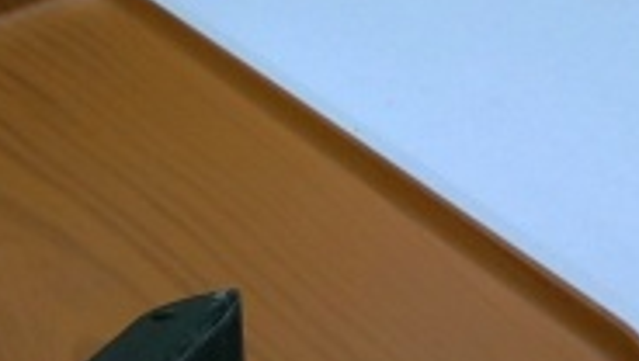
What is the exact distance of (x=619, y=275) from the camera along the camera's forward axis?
0.24 m

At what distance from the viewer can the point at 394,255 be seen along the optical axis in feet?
0.84

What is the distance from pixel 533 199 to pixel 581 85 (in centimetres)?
8.0

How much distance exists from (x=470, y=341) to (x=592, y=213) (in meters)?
0.08

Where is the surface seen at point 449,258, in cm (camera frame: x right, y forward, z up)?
(4.4, 25.1, -2.6)

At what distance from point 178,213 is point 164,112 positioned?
68mm

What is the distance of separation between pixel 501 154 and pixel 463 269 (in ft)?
0.22

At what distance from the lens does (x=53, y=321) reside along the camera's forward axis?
0.26 metres

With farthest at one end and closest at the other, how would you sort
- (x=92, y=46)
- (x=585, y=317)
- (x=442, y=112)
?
(x=92, y=46)
(x=442, y=112)
(x=585, y=317)

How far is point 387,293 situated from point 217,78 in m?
0.15

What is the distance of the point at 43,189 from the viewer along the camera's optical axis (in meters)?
0.31

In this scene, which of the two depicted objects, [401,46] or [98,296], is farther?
[401,46]

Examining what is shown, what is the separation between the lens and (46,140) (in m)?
0.34

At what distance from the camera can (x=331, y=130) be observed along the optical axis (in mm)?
301

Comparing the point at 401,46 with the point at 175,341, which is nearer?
the point at 175,341

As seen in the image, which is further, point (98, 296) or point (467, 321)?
point (98, 296)

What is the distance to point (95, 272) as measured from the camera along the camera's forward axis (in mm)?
273

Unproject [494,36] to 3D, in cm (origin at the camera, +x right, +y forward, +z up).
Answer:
(8.5, 36.4, 6.9)

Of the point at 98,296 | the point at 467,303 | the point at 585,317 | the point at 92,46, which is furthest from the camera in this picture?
the point at 92,46

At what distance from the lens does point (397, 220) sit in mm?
270

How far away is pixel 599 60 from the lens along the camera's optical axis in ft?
1.11

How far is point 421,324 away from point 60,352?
0.11m

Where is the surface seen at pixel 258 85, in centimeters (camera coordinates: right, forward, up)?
(-2.4, 33.6, 3.9)
